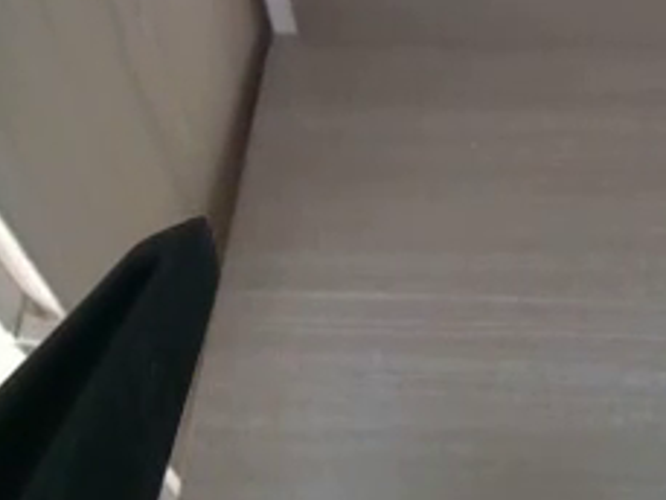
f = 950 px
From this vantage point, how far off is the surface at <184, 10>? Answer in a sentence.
It's roughly 46.4 cm from the lens.

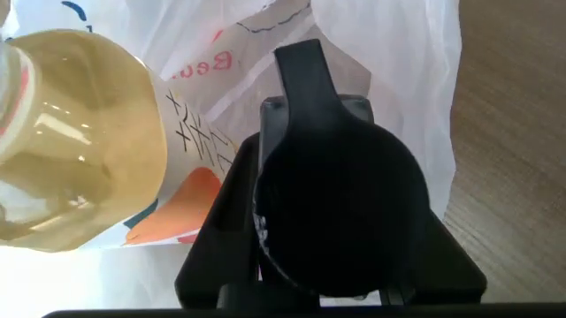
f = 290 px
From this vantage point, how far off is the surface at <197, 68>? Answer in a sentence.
It's roughly 18.5 cm from the lens.

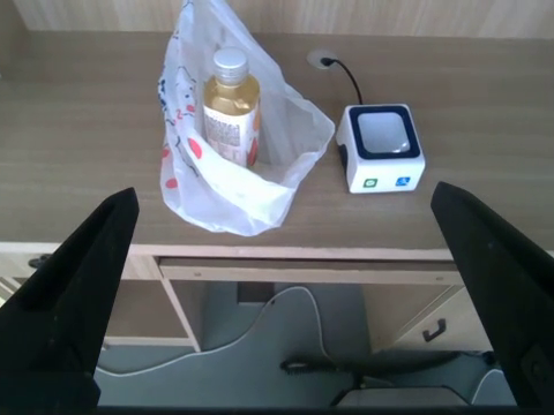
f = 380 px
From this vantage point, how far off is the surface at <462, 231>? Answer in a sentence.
It's roughly 11.4 cm from the lens.

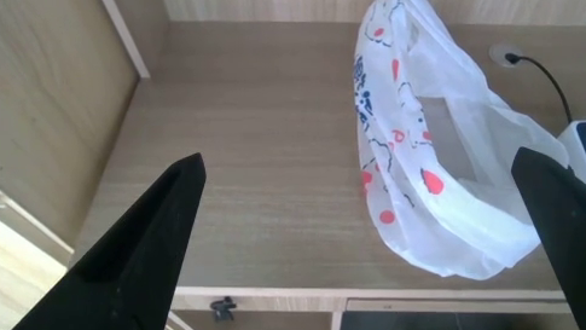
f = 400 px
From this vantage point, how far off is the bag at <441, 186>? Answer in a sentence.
It's roughly 34.3 cm from the lens.

